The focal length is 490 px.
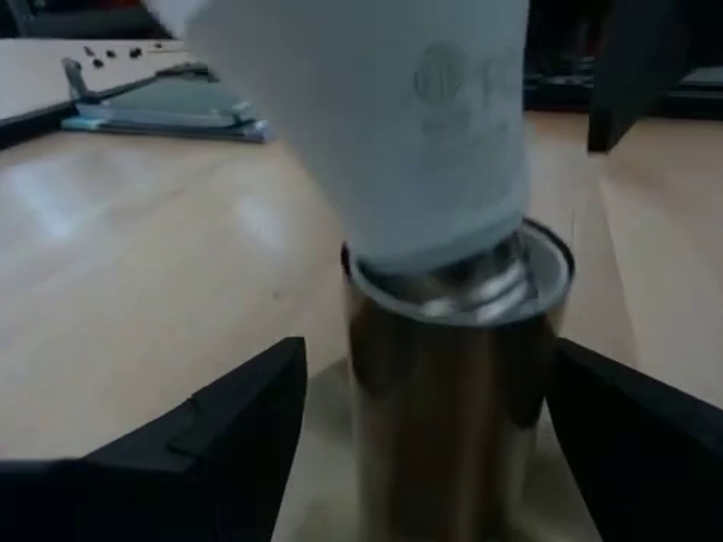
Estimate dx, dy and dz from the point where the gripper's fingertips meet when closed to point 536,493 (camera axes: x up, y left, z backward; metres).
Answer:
(-0.040, -0.033, -0.019)

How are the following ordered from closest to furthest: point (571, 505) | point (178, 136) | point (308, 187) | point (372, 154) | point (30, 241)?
1. point (372, 154)
2. point (571, 505)
3. point (30, 241)
4. point (308, 187)
5. point (178, 136)

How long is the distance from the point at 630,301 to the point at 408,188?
171 mm

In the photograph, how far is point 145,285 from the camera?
0.226 meters

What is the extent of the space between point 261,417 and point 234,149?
349mm

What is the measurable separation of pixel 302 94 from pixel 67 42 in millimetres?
1272

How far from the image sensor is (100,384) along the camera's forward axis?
17.2cm

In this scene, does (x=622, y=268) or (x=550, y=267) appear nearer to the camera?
(x=550, y=267)

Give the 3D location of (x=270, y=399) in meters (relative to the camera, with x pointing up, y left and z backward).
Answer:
(-0.021, 0.015, -0.081)

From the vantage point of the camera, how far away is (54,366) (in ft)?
0.591

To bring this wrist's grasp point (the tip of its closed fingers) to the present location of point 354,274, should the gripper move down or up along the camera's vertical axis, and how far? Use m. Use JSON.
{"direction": "up", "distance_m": 0.019}

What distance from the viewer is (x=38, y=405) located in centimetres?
16.4

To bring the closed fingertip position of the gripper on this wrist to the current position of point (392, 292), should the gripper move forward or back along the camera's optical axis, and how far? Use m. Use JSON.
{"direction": "back", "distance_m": 0.029}

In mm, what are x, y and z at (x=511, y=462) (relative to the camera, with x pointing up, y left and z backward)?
(-40, -32, -101)

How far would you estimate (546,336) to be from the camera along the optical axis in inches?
3.25

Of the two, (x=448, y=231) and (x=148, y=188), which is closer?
(x=448, y=231)

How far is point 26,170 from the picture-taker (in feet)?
1.208

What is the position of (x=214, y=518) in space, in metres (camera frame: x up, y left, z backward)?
(-0.031, 0.019, -0.062)

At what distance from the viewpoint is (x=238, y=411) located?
0.231 ft

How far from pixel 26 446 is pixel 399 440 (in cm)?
12.4

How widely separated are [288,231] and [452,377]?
0.200 metres

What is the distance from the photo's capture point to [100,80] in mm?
675

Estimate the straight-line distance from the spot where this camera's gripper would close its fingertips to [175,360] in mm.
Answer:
110

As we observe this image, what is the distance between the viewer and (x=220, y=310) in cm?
20.6

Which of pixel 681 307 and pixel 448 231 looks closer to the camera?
pixel 448 231

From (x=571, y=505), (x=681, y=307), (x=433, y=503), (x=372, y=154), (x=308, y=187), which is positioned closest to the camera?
(x=372, y=154)

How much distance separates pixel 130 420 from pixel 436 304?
0.124 m
